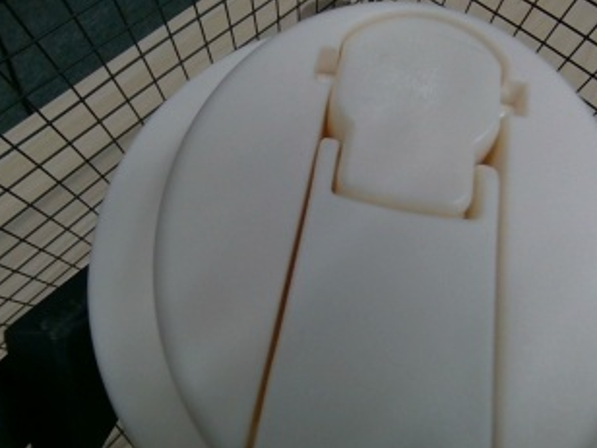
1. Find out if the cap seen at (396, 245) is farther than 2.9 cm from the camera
yes
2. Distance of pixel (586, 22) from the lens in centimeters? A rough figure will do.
31 cm
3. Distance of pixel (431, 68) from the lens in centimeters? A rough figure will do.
7 cm
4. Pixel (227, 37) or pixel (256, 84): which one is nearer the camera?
pixel (256, 84)
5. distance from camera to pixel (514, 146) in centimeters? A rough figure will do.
7 cm
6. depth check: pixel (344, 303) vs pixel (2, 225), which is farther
pixel (2, 225)
